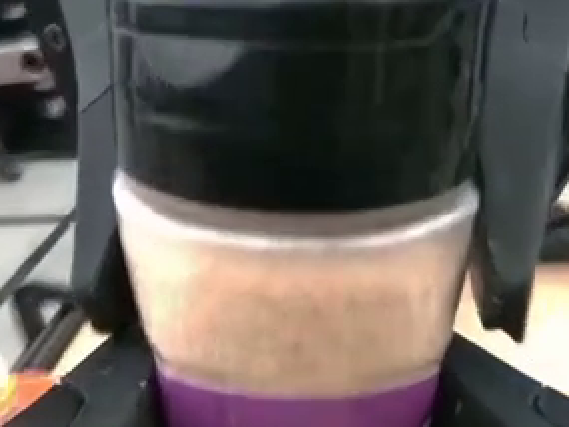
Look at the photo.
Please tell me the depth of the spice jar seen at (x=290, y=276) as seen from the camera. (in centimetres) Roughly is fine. 7
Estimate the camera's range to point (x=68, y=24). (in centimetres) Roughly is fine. 12
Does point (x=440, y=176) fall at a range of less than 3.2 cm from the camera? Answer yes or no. No.
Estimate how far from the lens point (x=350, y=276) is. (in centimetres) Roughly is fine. 7
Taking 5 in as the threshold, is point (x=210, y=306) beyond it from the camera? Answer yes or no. No.
